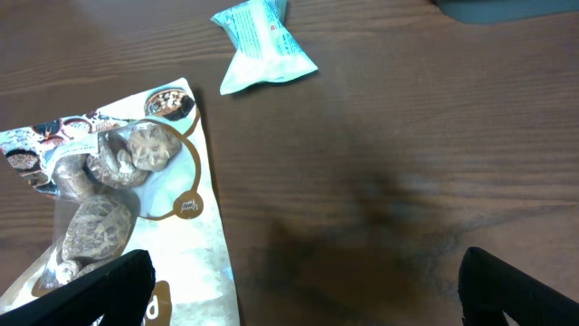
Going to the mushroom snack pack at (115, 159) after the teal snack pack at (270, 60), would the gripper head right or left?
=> Left
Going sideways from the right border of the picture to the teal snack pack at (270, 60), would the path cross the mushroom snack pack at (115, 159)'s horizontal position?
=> No
